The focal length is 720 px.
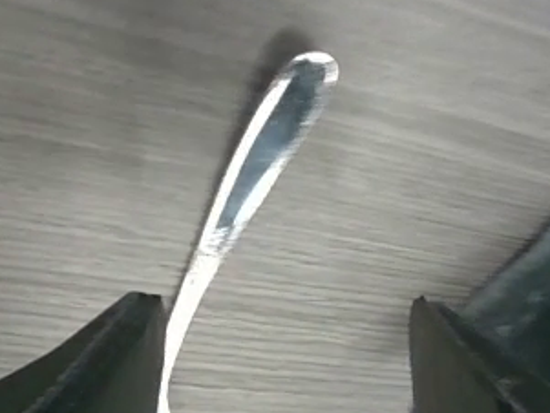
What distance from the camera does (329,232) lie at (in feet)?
0.657

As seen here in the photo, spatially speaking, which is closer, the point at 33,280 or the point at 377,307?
the point at 33,280

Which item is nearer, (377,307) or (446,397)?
(446,397)

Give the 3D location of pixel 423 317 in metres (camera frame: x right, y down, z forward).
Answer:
(0.028, 0.021, 0.134)

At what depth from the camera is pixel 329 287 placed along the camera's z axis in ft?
0.691

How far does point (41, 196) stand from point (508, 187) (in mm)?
128

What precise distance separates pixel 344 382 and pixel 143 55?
127mm

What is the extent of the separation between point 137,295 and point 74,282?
2.01 inches

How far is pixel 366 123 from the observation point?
0.185 m

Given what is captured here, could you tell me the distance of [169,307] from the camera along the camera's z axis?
20.1cm

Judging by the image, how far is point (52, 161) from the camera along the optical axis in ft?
0.561

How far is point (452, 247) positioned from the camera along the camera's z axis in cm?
21.3

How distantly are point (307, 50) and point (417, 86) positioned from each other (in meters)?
0.031

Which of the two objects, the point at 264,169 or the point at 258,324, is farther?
the point at 258,324

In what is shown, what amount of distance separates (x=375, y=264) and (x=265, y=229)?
0.037m

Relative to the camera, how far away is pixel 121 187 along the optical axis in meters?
0.179

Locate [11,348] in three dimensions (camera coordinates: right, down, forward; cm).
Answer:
(-7.1, 3.8, 19.6)

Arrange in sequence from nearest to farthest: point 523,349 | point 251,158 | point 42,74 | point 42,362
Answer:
point 42,362
point 42,74
point 251,158
point 523,349

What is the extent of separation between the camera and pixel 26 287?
18.7 centimetres

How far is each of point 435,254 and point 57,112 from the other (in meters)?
0.115

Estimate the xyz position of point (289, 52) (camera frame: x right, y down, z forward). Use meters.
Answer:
(0.004, -0.036, 0.170)

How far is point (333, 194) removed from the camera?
0.194m

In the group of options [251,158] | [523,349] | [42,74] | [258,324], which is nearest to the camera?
[42,74]
